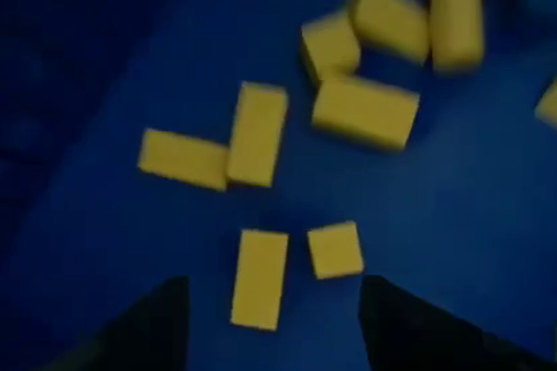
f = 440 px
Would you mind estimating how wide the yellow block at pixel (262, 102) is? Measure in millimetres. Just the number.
31

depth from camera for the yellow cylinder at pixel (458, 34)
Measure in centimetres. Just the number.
27.1

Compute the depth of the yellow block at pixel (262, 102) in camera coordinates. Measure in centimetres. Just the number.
28.3

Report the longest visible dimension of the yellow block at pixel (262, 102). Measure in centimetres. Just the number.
6.4

